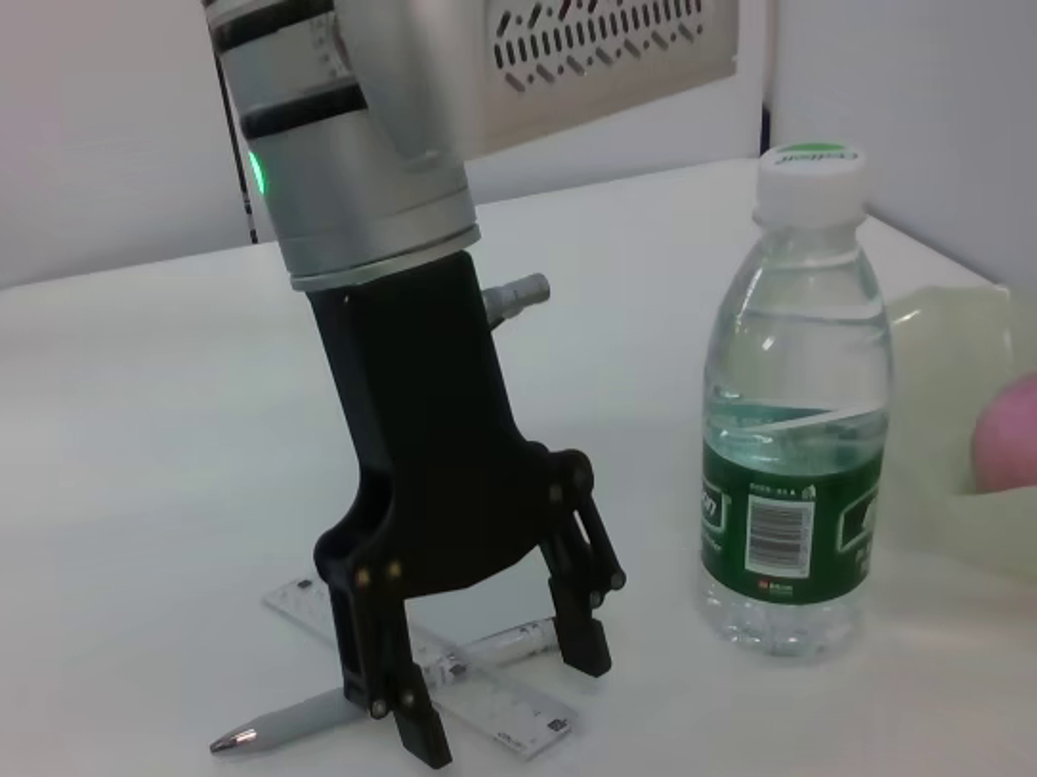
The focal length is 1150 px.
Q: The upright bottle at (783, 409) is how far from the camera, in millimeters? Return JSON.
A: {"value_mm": 369}
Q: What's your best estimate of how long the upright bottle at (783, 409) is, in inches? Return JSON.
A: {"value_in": 7.0}
